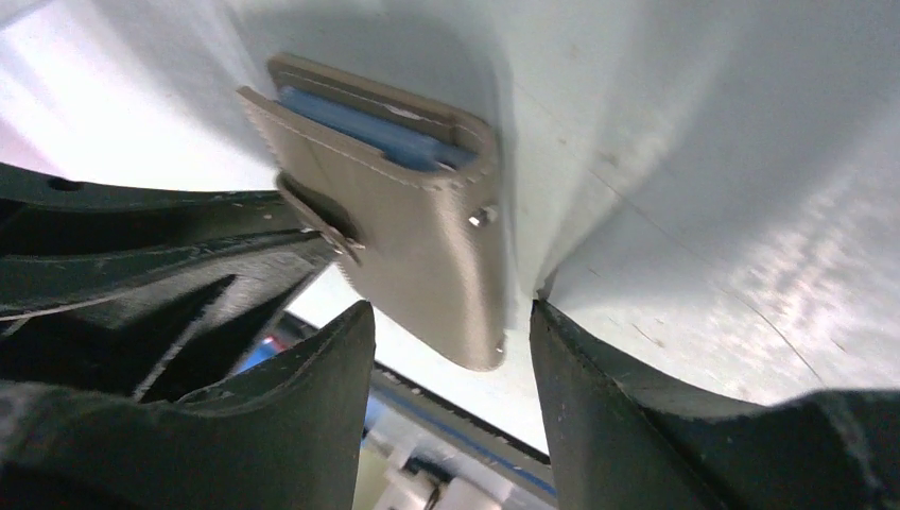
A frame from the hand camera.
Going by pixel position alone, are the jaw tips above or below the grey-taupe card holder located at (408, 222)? In the image, the jaw tips are below the grey-taupe card holder located at (408, 222).
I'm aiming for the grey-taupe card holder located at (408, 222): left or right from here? Left for the grey-taupe card holder.
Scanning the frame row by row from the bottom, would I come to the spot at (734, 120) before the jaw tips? No.
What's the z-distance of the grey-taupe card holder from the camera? It's 0.113 metres away.
